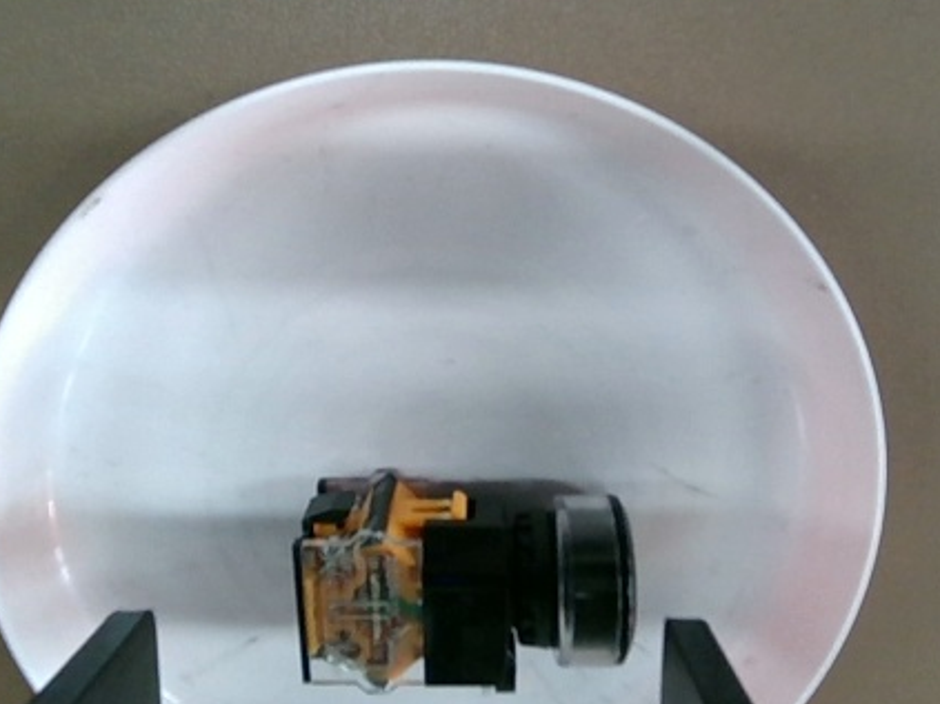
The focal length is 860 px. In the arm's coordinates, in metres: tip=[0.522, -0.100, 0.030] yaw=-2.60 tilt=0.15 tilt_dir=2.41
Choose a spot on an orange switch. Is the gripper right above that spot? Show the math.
Orange switch: pixel (458, 585)
Where the gripper would land: (417, 625)
Gap right in the picture: about 0.008 m
Gap up in the picture: about 0.008 m
Picture right, in the arm's axes = (cos(yaw), sin(yaw)) = (cos(-2.60), sin(-2.60)) = (-0.857, -0.516)
Picture up, in the arm's axes = (-sin(yaw), cos(yaw)) = (0.516, -0.857)
Move = gap right * picture right + gap up * picture up = 0.008 * (-0.857, -0.516) + 0.008 * (0.516, -0.857) = (-0.003, -0.011) m
New position = tip + move = (0.522, -0.100) + (-0.003, -0.011) = (0.519, -0.111) m
Distance to move = sqrt((-0.003)^2 + (-0.011)^2) = 0.011 m
Lined up (within 0.02 m)? 0.011 < 0.02, so yes
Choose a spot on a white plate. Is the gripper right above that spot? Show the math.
White plate: pixel (425, 234)
Where the gripper would land: (417, 625)
Gap right in the picture: about 0.004 m
Gap up in the picture: about 0.072 m
Picture right, in the arm's axes = (cos(yaw), sin(yaw)) = (cos(-2.60), sin(-2.60)) = (-0.857, -0.516)
Picture up, in the arm's axes = (-sin(yaw), cos(yaw)) = (0.516, -0.857)
Move = gap right * picture right + gap up * picture up = 0.004 * (-0.857, -0.516) + 0.072 * (0.516, -0.857) = (0.034, -0.064) m
New position = tip + move = (0.522, -0.100) + (0.034, -0.064) = (0.556, -0.164) m
Distance to move = sqrt(0.034^2 + (-0.064)^2) = 0.072 m
Lined up (within 0.02 m)? 0.072 >= 0.02, so no
